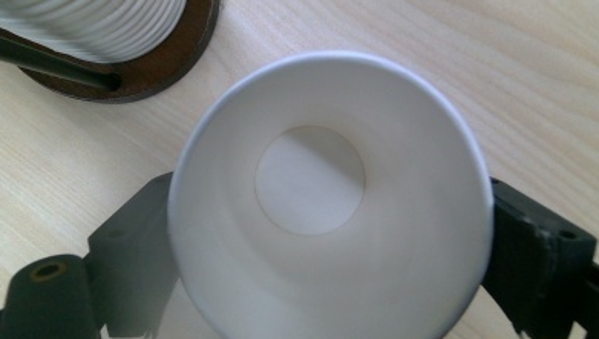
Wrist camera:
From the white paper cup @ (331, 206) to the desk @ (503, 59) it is 11 centimetres.
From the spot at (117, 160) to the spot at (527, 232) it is 17 centimetres.
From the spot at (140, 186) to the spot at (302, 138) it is 8 centimetres.
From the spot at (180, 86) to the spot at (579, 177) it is 20 centimetres.
